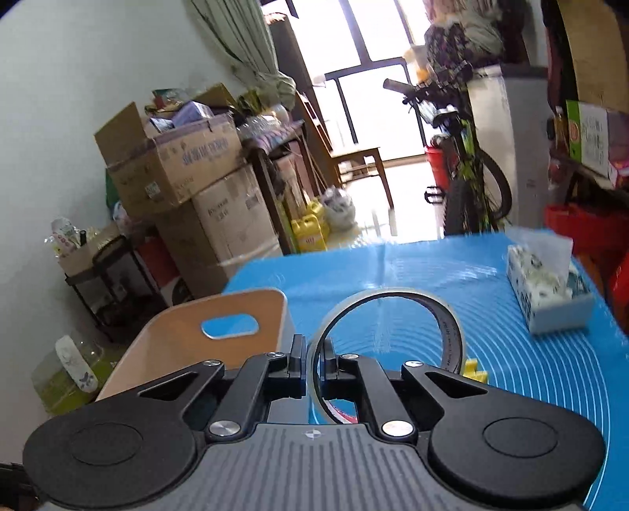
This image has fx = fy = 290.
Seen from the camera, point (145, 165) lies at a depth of 29 inches.
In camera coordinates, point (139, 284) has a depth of 41 inches.
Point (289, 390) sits 4 inches from the camera.
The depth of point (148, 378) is 12 inches.
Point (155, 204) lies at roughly 32 inches from the camera.
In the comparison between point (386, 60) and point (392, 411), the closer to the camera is point (392, 411).
